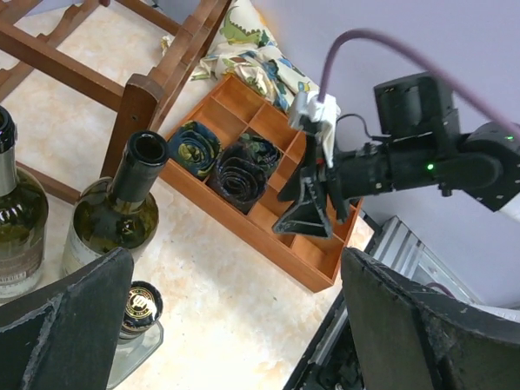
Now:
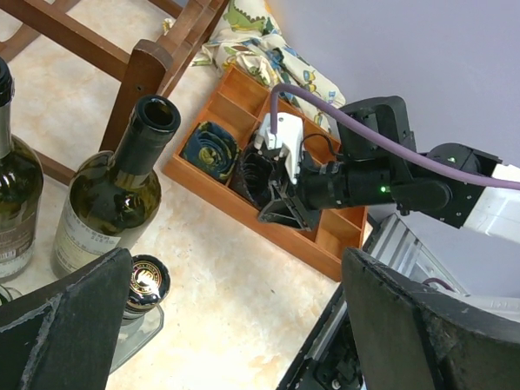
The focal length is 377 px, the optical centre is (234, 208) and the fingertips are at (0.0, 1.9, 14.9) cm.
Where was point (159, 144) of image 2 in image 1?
[151, 175]
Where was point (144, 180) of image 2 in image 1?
[140, 205]
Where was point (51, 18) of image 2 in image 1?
[48, 57]
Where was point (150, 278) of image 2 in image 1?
[144, 302]
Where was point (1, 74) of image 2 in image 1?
[5, 122]
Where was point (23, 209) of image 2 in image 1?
[31, 236]
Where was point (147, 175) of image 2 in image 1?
[142, 201]
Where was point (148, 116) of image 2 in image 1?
[139, 152]
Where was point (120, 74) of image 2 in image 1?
[116, 105]
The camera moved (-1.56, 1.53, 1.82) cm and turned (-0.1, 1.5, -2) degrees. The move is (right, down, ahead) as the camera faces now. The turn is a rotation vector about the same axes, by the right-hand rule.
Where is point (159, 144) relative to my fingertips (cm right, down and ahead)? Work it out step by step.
In image 1: (151, 175)
Lens distortion: small
With the camera's turn undone = (151, 175) rotated by (0.1, -1.5, 2) degrees = (142, 171)
Disparity in y = 171 − 144 = 27 px
Pixels from centre = 171 − 208 = -37 px
Depth = (focal length × move down − pixels from centre × move ahead) / disparity = (377 × 1.53 − (-37) × 1.82) / 27 = (576.81 − (-67.34)) / 27 = 644.15 / 27 = 23.9 cm
Right of the camera = (x − centre x) × depth / focal length = (159 − 234) × 23.9 / 377 = -4.8 cm
Down from the camera = (y − centre y) × depth / focal length = (144 − 208) × 23.9 / 377 = -4.1 cm
From the fingertips = (right, down, depth) − fingertips = (-4.8, -4.1, 23.9) − (0.0, 1.9, 14.9) = (-4.8, -6.0, 9.0) cm
Between the fingers? no
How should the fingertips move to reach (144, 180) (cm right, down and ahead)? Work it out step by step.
In image 1: (140, 205)
Lens distortion: small
With the camera's turn undone = (140, 205) rotated by (0.1, -1.5, 2) degrees = (130, 201)
Disparity in y = 201 − 180 = 21 px
Pixels from centre = 201 − 208 = -7 px
Depth = (focal length × move down − pixels from centre × move ahead) / disparity = (377 × 1.53 − (-7) × 1.82) / 21 = (576.81 − (-12.74)) / 21 = 589.55 / 21 = 28.1 cm
Right of the camera = (x − centre x) × depth / focal length = (144 − 234) × 28.1 / 377 = -6.7 cm
Down from the camera = (y − centre y) × depth / focal length = (180 − 208) × 28.1 / 377 = -2.1 cm
From the fingertips = (right, down, depth) − fingertips = (-6.7, -2.1, 28.1) − (0.0, 1.9, 14.9) = (-6.7, -4.0, 13.2) cm
Between the fingers? no
